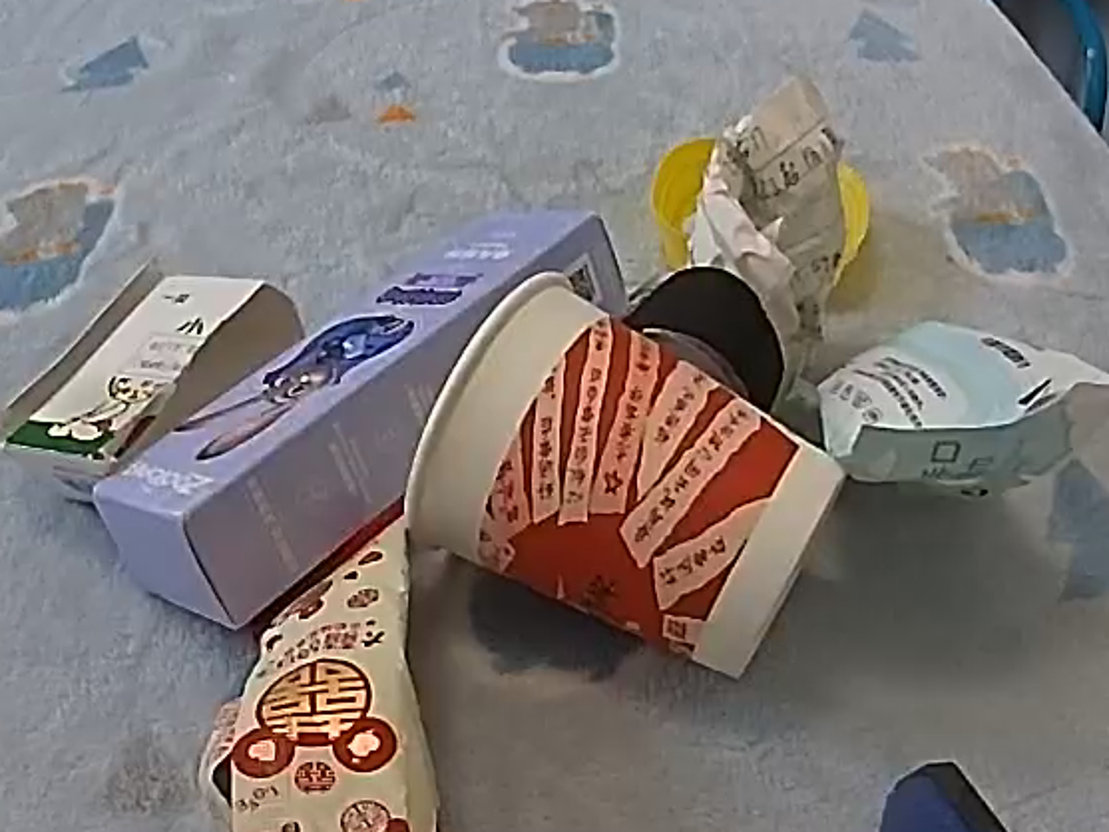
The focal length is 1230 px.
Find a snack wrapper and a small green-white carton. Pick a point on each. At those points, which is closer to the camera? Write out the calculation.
Snack wrapper: pixel (333, 805), depth ≈ 20.6 cm
Small green-white carton: pixel (132, 375), depth ≈ 31.5 cm
Depths: 20.6 < 31.5
Closer to the camera: snack wrapper
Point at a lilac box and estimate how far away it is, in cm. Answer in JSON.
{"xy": [353, 403], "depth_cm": 28.1}
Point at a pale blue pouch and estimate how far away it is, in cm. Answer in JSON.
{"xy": [964, 403], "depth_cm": 24.0}
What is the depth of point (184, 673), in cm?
28.2
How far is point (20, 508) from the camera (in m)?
0.32
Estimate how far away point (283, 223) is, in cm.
41.3
